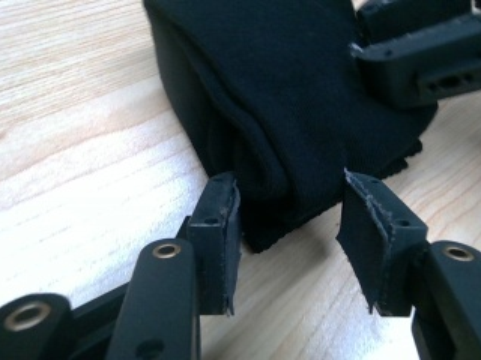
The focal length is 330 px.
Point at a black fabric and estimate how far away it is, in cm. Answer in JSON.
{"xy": [283, 120], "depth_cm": 8.8}
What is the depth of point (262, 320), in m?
0.098
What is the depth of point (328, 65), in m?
0.102
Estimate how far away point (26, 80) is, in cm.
12.4
